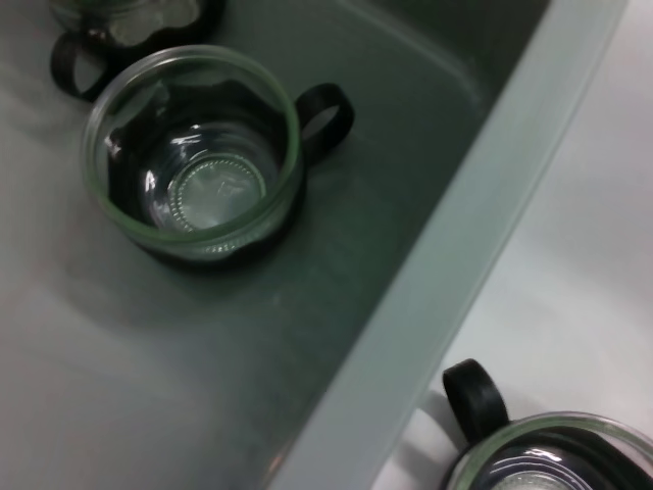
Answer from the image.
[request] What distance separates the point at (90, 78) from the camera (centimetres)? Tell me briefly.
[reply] Approximately 28 cm.
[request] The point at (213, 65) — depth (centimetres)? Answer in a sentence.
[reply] The point at (213, 65) sits about 23 cm away.
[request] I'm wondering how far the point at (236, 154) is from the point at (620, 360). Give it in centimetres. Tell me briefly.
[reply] approx 17 cm
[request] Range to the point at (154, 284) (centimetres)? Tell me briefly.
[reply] Close to 25 cm.
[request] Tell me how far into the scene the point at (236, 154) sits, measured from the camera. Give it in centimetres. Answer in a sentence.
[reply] It's 25 cm away.
